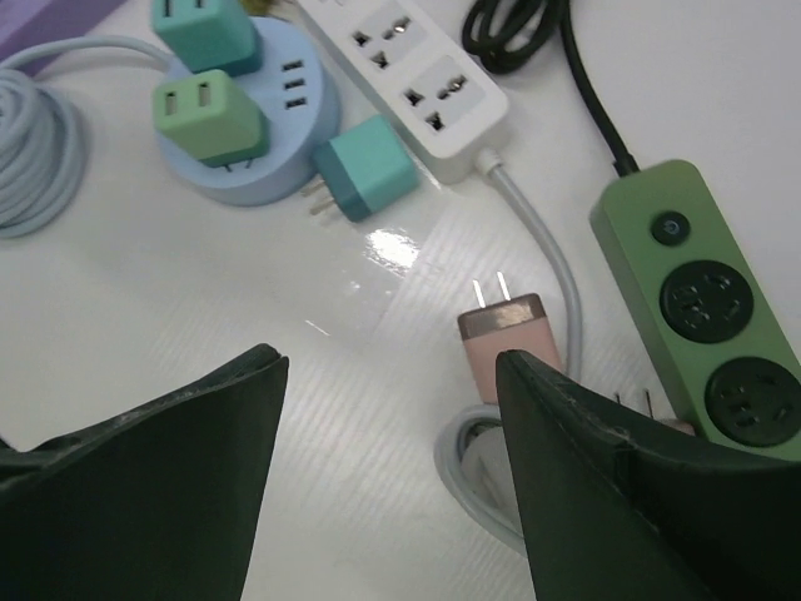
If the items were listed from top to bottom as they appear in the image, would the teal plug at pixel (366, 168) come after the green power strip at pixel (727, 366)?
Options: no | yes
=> no
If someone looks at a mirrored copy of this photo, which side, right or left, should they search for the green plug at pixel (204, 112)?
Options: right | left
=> right
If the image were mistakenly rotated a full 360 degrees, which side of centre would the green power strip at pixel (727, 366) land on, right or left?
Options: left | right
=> right
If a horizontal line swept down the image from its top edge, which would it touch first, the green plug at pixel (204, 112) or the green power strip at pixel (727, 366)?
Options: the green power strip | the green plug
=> the green plug
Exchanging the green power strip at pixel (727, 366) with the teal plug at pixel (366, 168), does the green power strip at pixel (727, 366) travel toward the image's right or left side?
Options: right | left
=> left
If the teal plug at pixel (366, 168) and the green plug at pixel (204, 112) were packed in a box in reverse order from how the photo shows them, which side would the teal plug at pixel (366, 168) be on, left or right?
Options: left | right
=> left
